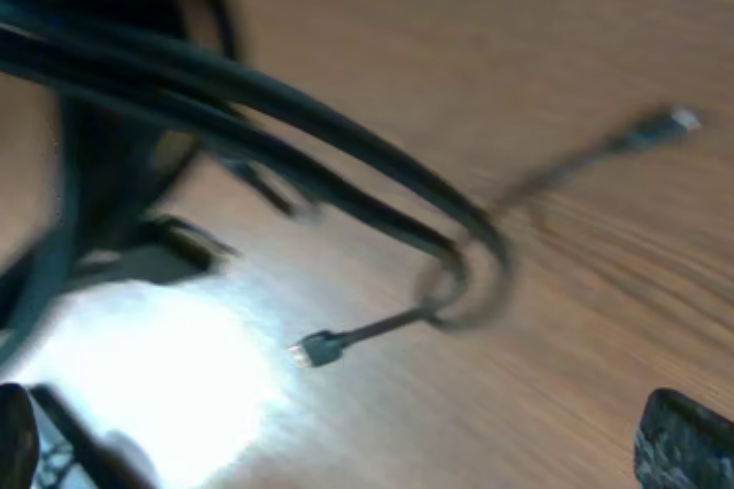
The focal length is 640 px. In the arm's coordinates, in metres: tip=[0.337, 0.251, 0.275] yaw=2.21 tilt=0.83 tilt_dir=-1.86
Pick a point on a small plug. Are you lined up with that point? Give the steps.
Small plug: pixel (323, 347)
Spot straight below the gripper: (639, 364)
Error right in the image: about -0.200 m
Error up in the image: about 0.006 m
Image right, in the arm's axes = (cos(yaw), sin(yaw)) = (cos(2.21), sin(2.21)) = (-0.597, 0.803)
Image up, in the arm's axes = (-sin(yaw), cos(yaw)) = (-0.803, -0.597)
Move = error right * image right + error up * image up = -0.200 * (-0.597, 0.803) + 0.006 * (-0.803, -0.597) = (0.115, -0.164) m
New position = tip + move = (0.337, 0.251) + (0.115, -0.164) = (0.452, 0.087) m
Distance to move = sqrt(0.115^2 + (-0.164)^2) = 0.200 m
Lined up (within 0.02 m)? 0.200 >= 0.02, so no
